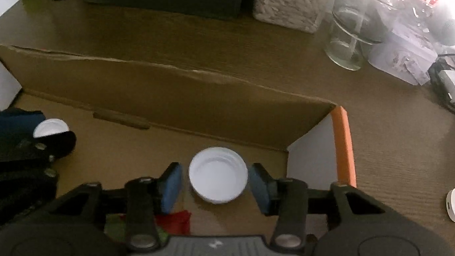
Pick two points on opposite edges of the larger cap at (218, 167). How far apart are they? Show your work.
Physical size ≈ 4.2 cm
Opposite edges: (218, 146), (218, 204)
Apparent size = 204 - 146 = 58 px
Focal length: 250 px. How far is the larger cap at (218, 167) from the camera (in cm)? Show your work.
Distance = focal length · physical size / apparent size = 250 · 4.2 / 58 = 18.1 cm
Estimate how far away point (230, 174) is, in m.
0.171
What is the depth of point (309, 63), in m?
0.283
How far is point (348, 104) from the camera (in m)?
0.248
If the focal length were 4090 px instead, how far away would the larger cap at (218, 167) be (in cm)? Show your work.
Distance = focal length · physical size / apparent size = 4090 · 4.2 / 58 = 296.2 cm
